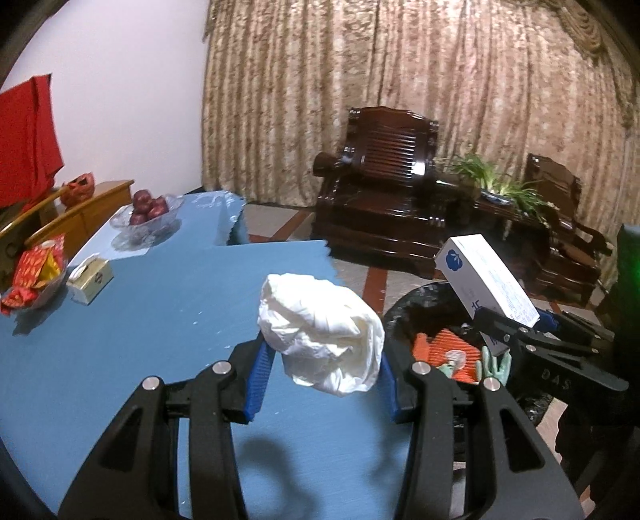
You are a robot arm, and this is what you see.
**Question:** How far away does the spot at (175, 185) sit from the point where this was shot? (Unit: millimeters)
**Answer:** About 1982 mm

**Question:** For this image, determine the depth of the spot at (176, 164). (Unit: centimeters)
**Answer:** About 191.8 cm

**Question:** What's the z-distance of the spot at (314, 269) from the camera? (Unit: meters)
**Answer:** About 0.546 m

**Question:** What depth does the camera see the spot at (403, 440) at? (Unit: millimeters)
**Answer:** About 236 mm

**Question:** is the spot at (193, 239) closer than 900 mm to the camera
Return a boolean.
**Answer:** True

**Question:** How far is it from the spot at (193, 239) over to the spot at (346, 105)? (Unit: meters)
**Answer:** About 1.746 m

